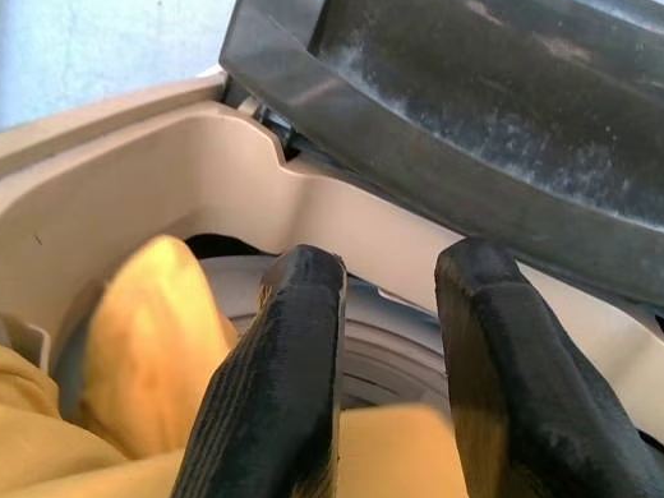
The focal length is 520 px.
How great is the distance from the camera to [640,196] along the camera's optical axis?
336 mm

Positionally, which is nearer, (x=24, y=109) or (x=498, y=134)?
(x=498, y=134)

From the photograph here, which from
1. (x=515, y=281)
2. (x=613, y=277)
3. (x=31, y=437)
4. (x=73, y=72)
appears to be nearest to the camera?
(x=515, y=281)

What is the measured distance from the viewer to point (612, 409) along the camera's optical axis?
61 mm

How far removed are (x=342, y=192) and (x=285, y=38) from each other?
0.105 metres

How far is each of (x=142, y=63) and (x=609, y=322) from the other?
20.65 inches

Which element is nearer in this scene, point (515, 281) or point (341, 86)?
point (515, 281)

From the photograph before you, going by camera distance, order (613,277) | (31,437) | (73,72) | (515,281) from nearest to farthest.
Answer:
(515,281), (31,437), (613,277), (73,72)

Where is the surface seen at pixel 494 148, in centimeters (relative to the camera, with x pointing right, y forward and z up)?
(10.8, 33.9, 6.6)

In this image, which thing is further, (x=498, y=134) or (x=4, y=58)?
(x=4, y=58)

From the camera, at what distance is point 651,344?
0.347 m

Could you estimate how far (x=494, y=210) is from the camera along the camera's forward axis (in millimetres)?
333

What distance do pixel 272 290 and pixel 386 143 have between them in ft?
0.882

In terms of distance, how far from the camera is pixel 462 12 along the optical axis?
32.5cm

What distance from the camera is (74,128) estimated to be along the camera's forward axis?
0.239m

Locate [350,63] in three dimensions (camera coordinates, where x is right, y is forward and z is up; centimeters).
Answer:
(1.2, 33.3, 12.0)

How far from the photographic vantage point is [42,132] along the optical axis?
227mm

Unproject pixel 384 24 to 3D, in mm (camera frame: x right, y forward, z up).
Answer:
(34, 328, 144)

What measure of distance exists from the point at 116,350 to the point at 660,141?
34.2 centimetres

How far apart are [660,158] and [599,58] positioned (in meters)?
0.078

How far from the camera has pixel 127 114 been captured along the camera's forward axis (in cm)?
27.6

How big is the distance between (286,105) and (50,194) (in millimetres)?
160

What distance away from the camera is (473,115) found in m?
0.336
